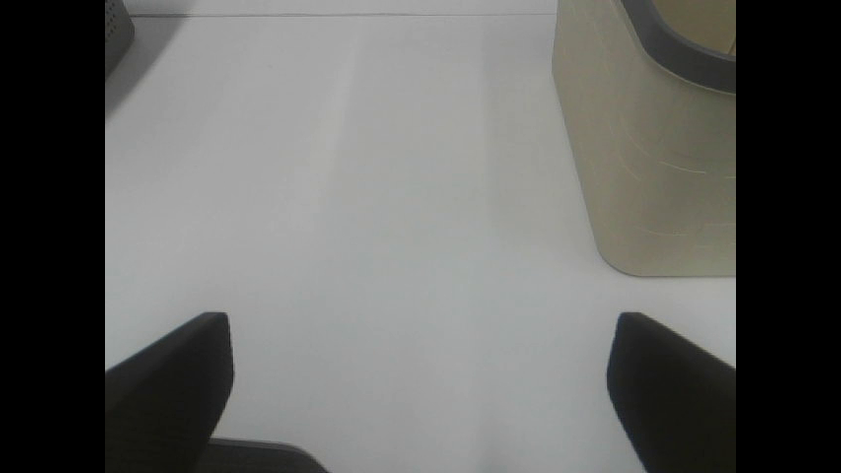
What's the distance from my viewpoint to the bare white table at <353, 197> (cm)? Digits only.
47.6
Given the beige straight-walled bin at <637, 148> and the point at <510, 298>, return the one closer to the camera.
beige straight-walled bin at <637, 148>
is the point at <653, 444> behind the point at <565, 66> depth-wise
no
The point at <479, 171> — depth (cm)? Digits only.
48.8
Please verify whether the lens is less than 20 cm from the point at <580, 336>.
no
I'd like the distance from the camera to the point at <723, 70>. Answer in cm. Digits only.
24.4
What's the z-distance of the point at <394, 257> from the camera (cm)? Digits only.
42.8
